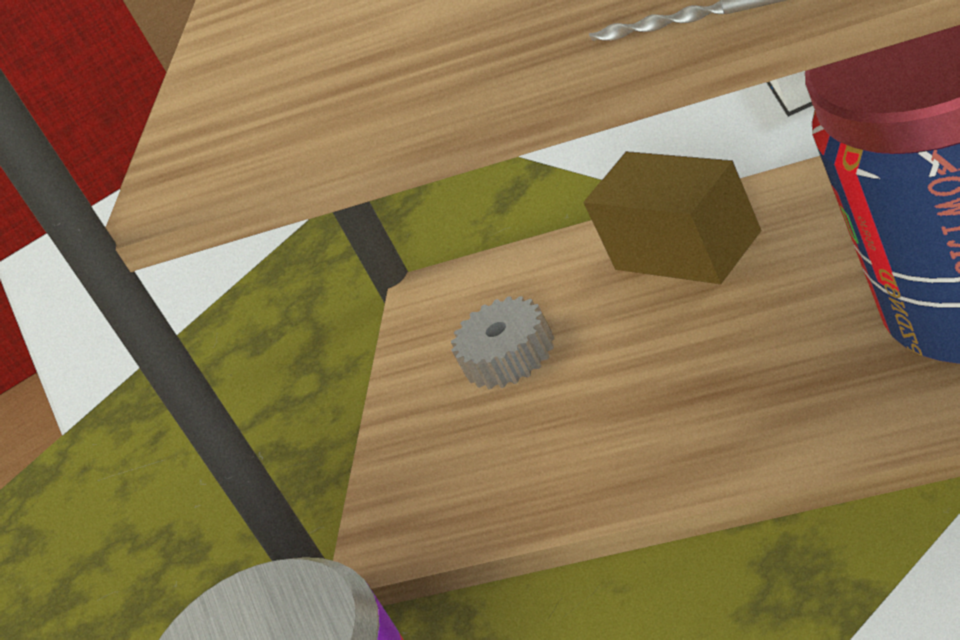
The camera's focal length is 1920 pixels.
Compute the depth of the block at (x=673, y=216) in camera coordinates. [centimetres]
67.4 cm

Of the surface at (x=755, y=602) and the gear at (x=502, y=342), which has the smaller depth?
the surface at (x=755, y=602)

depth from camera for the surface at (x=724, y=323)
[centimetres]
66.9 cm

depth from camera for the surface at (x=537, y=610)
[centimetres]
61.3 cm

